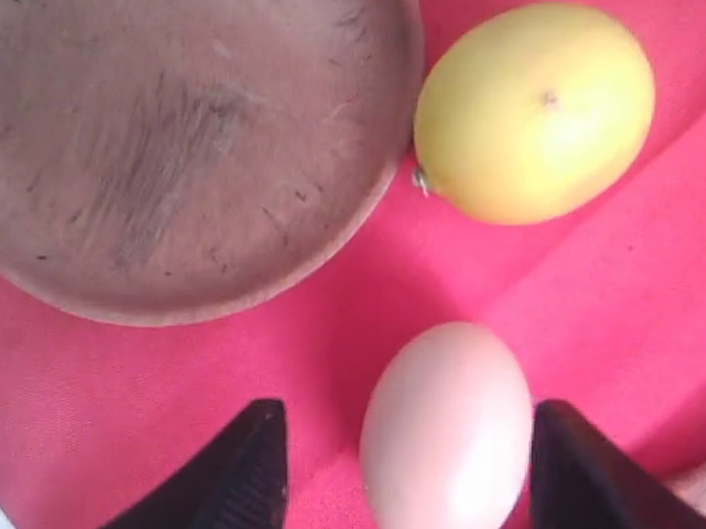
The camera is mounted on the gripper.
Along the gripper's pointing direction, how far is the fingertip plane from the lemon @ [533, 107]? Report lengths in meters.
0.05
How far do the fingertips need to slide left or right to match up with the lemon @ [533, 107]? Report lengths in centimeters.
right 3
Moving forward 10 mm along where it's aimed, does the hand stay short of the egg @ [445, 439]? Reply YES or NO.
YES
